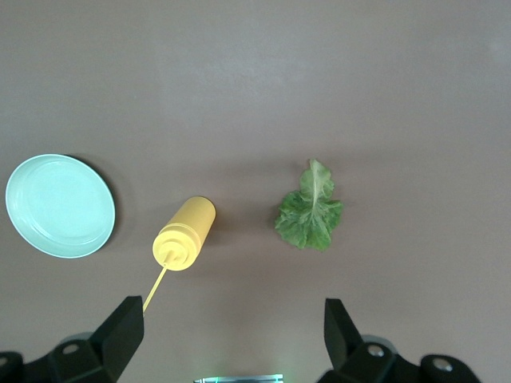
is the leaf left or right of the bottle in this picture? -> right
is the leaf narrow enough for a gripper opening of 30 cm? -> yes
